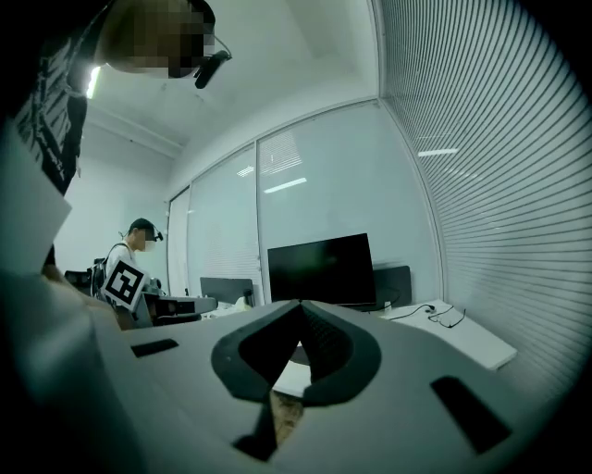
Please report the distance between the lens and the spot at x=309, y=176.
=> That's 102.5 centimeters.
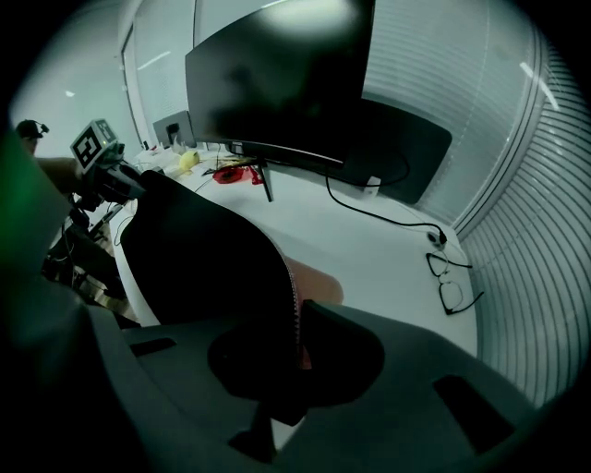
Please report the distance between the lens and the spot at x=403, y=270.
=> That's 23.1 centimeters.
